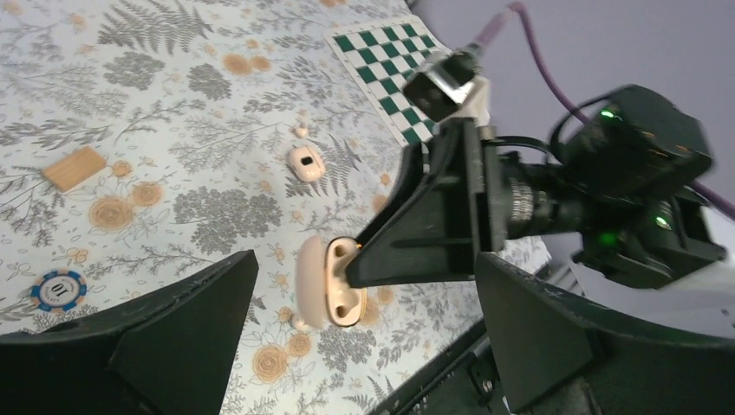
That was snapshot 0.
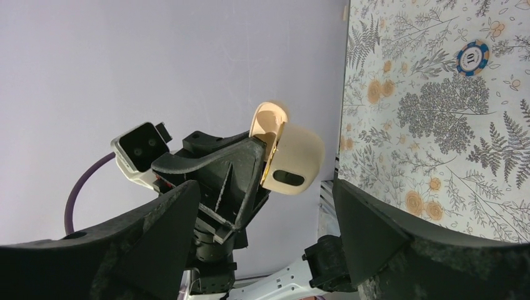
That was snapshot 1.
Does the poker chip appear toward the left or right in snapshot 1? right
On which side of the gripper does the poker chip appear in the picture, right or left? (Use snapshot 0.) left
